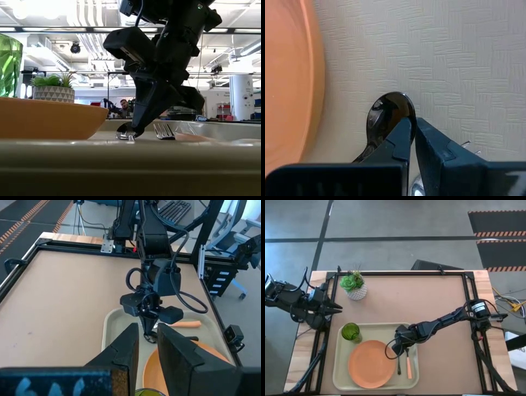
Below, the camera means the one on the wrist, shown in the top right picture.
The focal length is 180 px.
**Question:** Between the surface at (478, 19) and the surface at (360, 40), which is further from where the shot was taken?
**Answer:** The surface at (360, 40).

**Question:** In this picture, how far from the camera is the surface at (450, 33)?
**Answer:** About 10.9 cm.

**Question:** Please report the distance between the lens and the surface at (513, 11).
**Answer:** About 9.4 cm.

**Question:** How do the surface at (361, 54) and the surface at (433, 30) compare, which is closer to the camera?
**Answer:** The surface at (433, 30).

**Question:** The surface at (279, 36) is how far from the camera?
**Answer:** About 15.3 cm.

